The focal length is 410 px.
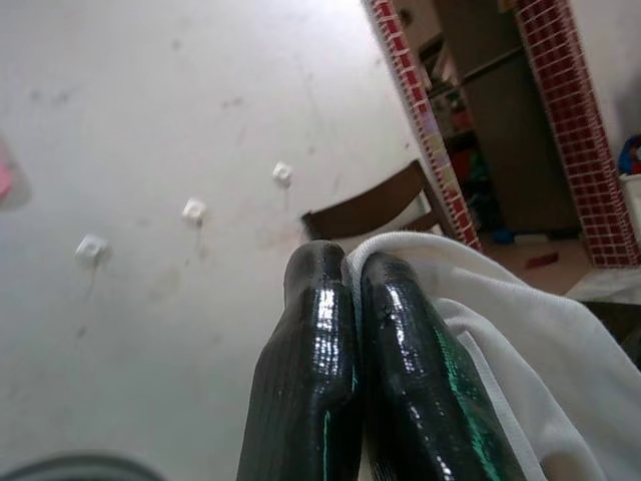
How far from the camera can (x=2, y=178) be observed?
76.2 centimetres

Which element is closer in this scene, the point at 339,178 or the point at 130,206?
the point at 130,206

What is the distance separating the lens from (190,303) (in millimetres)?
860

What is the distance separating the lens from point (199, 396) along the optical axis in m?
0.857

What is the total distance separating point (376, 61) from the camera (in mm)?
1089

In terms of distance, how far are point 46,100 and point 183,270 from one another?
420mm

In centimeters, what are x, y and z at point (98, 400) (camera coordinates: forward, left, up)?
(80.3, 44.7, -32.3)

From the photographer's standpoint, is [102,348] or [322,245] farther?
[102,348]

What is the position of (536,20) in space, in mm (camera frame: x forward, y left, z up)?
(1573, -832, 847)

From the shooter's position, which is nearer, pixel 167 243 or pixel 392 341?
pixel 392 341

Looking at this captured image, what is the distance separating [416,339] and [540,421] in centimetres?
5.9

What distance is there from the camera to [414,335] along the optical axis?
0.206 ft

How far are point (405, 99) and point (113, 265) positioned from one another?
83.8 cm

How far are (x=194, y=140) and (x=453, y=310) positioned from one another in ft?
2.771

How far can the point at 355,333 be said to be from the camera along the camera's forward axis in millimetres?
67

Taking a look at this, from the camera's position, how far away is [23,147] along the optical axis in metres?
0.775

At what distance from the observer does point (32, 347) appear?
0.780 meters

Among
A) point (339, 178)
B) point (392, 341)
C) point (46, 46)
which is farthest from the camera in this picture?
point (339, 178)

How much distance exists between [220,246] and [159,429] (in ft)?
1.294

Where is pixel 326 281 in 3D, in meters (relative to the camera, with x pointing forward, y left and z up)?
(0.075, -0.001, -0.008)

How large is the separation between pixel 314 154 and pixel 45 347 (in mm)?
696

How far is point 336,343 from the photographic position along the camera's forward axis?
0.201 ft

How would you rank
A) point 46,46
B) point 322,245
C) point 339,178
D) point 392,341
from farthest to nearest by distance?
1. point 339,178
2. point 46,46
3. point 322,245
4. point 392,341
